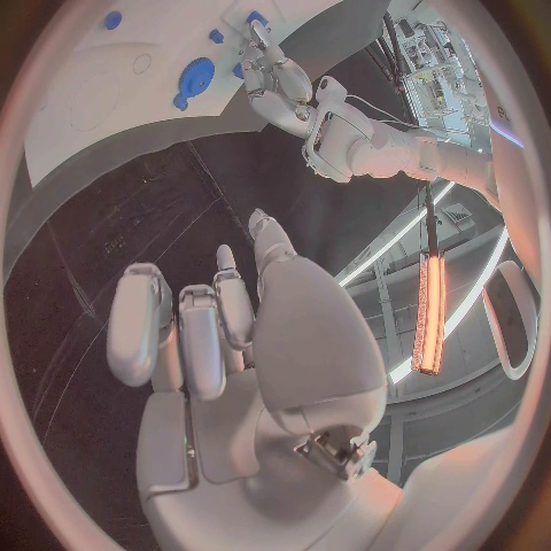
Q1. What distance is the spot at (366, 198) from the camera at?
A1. 1054 mm

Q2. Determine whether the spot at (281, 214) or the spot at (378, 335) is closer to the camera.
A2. the spot at (281, 214)

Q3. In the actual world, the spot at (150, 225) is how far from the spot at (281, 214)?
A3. 821 mm

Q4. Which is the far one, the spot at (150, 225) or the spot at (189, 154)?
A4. the spot at (189, 154)

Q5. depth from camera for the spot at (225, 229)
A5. 898 mm

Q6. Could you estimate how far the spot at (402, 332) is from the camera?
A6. 2135 mm

